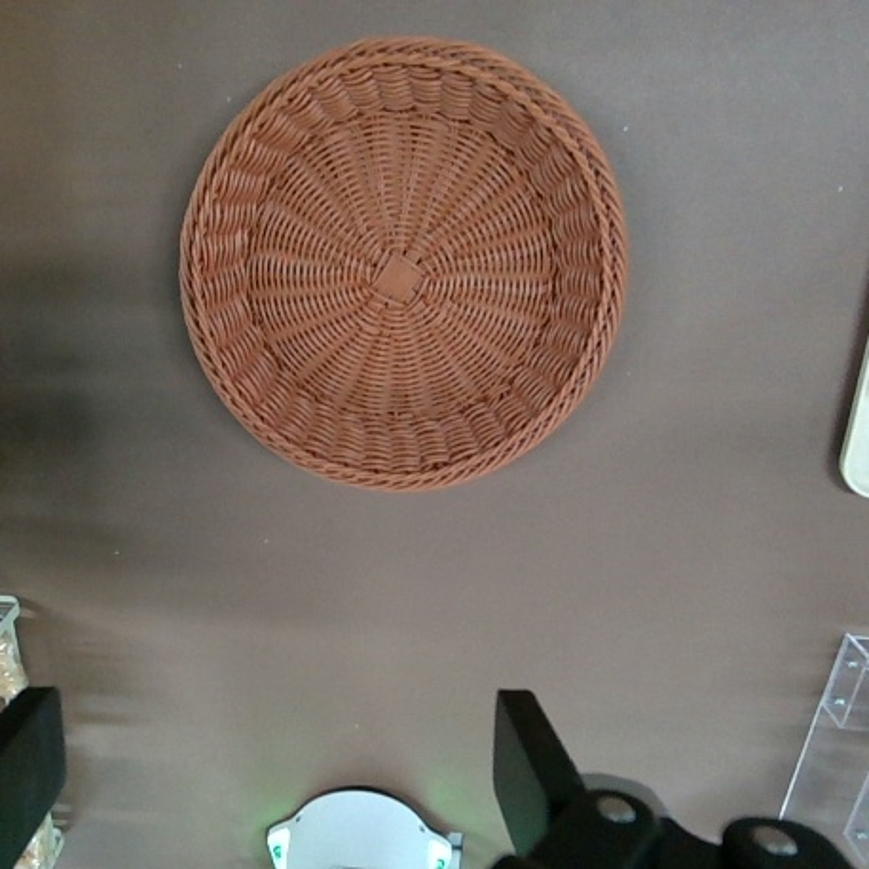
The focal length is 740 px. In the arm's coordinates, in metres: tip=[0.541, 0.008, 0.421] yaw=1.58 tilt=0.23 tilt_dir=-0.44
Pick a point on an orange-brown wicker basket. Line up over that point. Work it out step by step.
Orange-brown wicker basket: at (403, 232)
Spot straight below the gripper: (373, 337)
Error right in the picture: about 0.020 m
Error up in the picture: about 0.074 m
Picture right, in the arm's axes = (cos(yaw), sin(yaw)) = (cos(1.58), sin(1.58)) = (-0.009, 1.000)
Picture up, in the arm's axes = (-sin(yaw), cos(yaw)) = (-1.000, -0.009)
Move = error right * picture right + error up * picture up = 0.020 * (-0.009, 1.000) + 0.074 * (-1.000, -0.009) = (-0.074, 0.019) m
New position = tip + move = (0.541, 0.008) + (-0.074, 0.019) = (0.467, 0.027) m
Length of the move = sqrt((-0.074)^2 + 0.019^2) = 0.076 m
Lined up before moving (within 0.02 m)? 0.076 >= 0.02, so no
